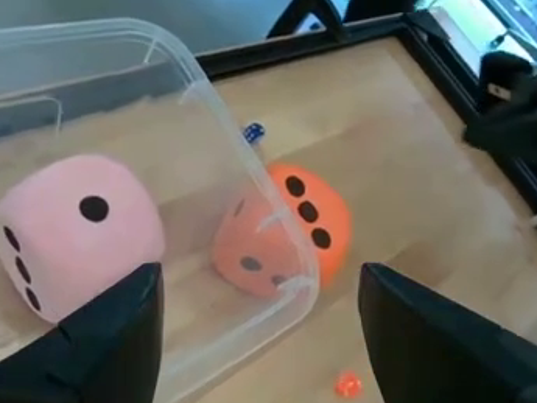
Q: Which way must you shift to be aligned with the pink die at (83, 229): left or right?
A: left
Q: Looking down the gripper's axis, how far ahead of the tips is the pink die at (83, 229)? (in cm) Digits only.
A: 16.4
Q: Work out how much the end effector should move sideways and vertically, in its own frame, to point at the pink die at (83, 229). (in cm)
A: left by 8.2; down by 5.8
